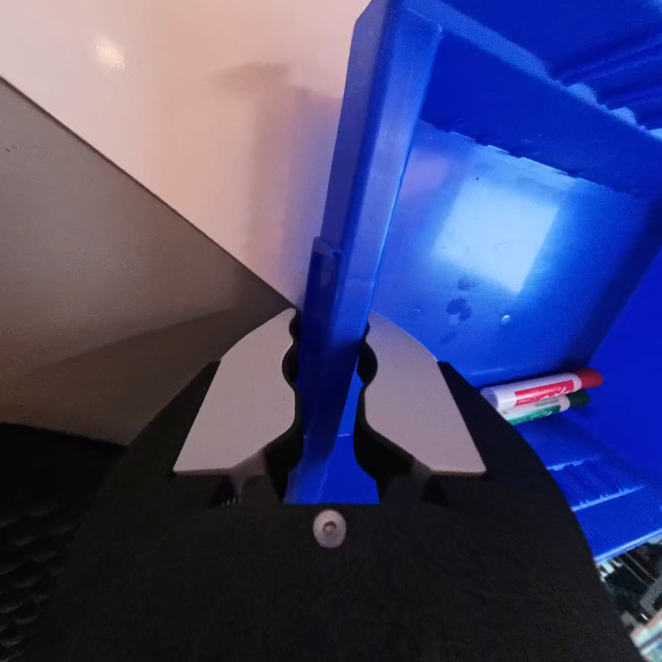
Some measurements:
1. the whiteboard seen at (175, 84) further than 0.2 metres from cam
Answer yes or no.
no
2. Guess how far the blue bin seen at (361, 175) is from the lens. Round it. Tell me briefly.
0.08 metres from the camera.
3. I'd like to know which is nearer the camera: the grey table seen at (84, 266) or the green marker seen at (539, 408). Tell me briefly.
The grey table is closest.
